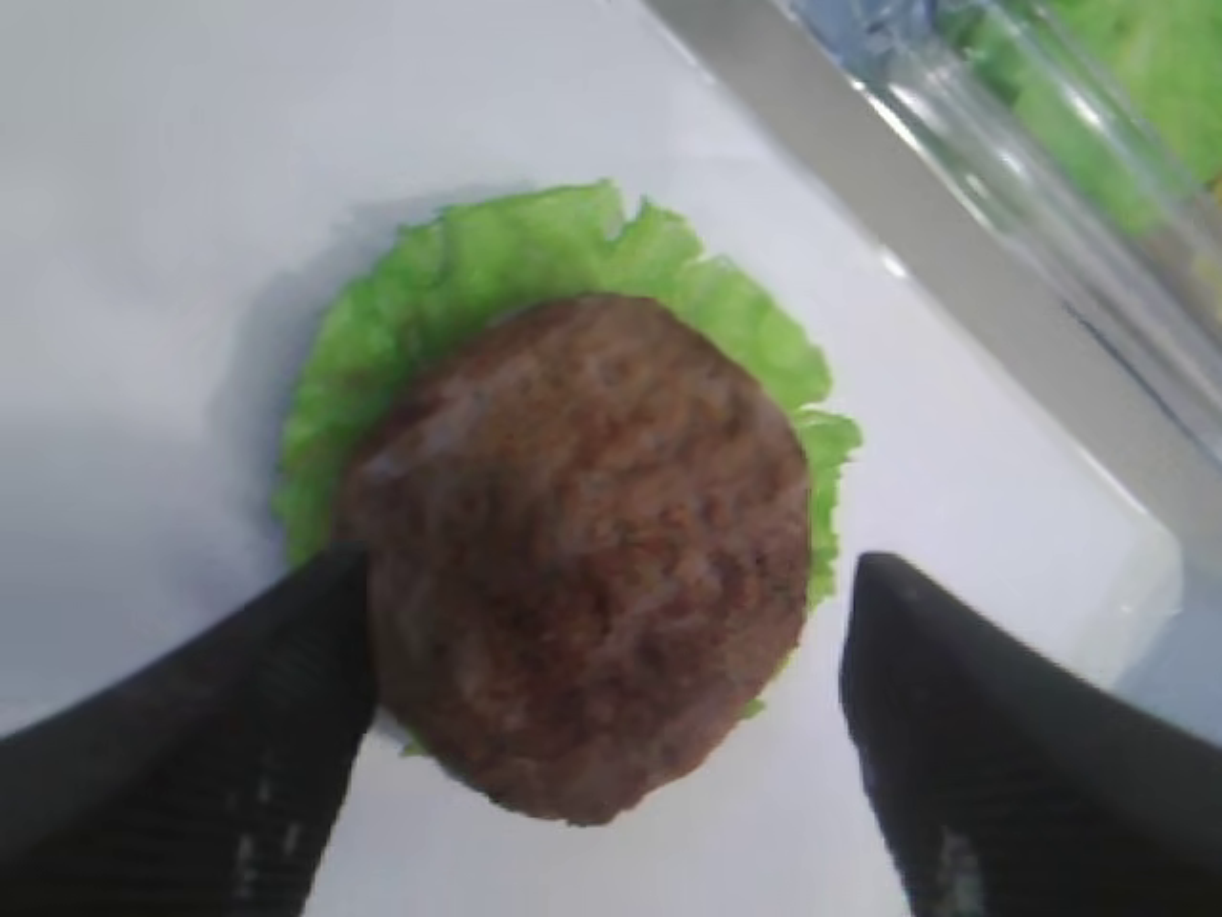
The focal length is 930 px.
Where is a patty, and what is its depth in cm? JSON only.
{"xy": [575, 501], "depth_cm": 15.9}
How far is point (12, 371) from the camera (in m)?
0.165
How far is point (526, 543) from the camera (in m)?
0.157
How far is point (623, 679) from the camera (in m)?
0.162
